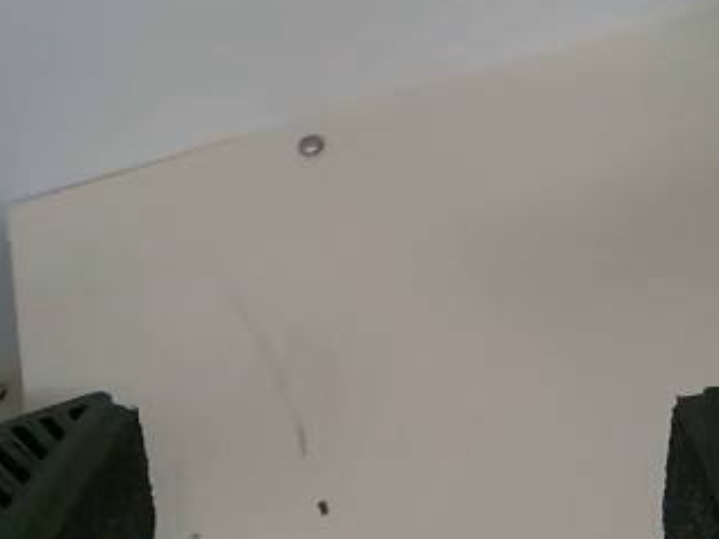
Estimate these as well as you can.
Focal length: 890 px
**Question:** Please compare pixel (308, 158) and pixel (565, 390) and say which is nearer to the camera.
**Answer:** pixel (565, 390)

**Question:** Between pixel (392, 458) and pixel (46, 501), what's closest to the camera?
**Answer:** pixel (46, 501)

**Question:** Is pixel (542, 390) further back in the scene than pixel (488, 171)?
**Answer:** no

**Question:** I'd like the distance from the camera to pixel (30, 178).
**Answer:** roughly 20.2 in

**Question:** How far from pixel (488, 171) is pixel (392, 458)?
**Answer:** roughly 6.6 in

